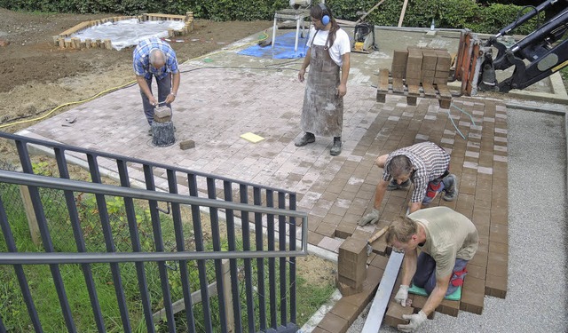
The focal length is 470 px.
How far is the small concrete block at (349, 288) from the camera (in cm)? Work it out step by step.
Opposite edges: (335, 285), (363, 285)
Physical size ≈ 21.7 cm
Size in the image = 363 − 335 = 28 px
Depth = focal length × physical size ÷ size in the image = 470 × 21.7 ÷ 28 = 364.2 cm
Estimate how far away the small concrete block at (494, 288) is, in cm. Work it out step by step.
Opposite edges: (484, 287), (507, 287)
Physical size ≈ 18.3 cm
Size in the image = 507 − 484 = 23 px
Depth = focal length × physical size ÷ size in the image = 470 × 18.3 ÷ 23 = 374.0 cm
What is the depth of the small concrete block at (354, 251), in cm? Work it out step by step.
Opposite edges: (338, 251), (367, 251)
Physical size ≈ 22.4 cm
Size in the image = 367 − 338 = 29 px
Depth = focal length × physical size ÷ size in the image = 470 × 22.4 ÷ 29 = 363.0 cm
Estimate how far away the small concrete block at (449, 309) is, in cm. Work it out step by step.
Opposite edges: (438, 305), (459, 310)
Physical size ≈ 16.2 cm
Size in the image = √((459 − 438)² + (310 − 305)²) = 22 px
Depth = focal length × physical size ÷ size in the image = 470 × 16.2 ÷ 22 = 346.1 cm
